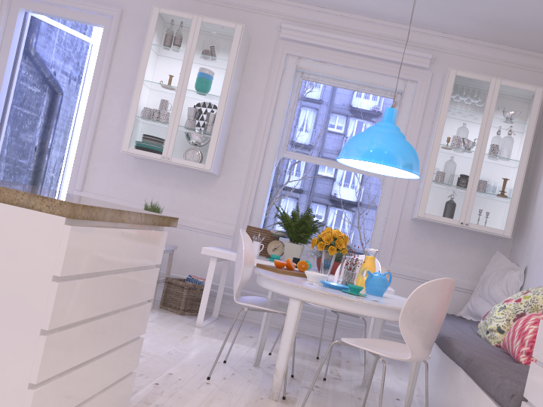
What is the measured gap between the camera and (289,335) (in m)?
3.50

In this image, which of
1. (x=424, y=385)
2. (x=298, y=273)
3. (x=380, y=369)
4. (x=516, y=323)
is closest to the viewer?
(x=516, y=323)

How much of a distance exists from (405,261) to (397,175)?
1.66m

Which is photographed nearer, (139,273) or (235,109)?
(139,273)

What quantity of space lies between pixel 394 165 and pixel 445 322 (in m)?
1.42

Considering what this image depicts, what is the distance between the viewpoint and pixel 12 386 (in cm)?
192

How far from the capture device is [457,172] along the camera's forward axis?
5612 millimetres

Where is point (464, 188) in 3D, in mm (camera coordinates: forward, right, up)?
(5595, 1642, 126)

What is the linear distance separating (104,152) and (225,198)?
1217 millimetres

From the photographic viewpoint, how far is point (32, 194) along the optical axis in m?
1.94

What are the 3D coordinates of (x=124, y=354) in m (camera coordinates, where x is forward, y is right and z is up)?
(2.70, -0.59, -0.61)

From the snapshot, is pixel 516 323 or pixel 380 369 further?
pixel 380 369

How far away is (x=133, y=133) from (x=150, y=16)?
4.01 ft

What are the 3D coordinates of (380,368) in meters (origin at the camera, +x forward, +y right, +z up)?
(5.11, 0.85, -1.28)

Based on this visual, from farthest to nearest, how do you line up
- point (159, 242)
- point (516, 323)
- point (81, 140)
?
point (81, 140), point (516, 323), point (159, 242)

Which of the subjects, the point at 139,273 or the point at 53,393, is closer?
the point at 53,393

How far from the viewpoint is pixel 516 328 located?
3.45 m

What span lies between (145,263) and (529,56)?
4577mm

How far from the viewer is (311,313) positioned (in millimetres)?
6005

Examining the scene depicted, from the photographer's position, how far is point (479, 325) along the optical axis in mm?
4347

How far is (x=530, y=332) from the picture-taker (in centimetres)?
331

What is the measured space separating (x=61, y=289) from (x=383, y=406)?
97.9 inches

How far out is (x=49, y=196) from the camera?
204cm
